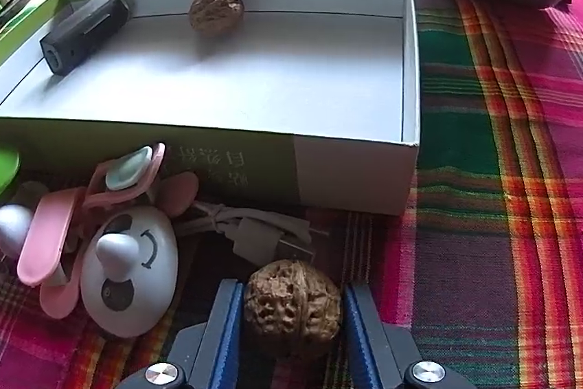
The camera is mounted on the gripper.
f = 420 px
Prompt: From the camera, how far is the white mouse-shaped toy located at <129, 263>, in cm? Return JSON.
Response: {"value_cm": 11.9}

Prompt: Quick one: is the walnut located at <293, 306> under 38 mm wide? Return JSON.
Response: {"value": true}

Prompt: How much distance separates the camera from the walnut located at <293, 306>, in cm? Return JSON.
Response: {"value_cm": 10.6}

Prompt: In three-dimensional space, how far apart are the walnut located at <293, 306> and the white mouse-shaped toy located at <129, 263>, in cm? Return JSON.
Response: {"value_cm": 5.1}

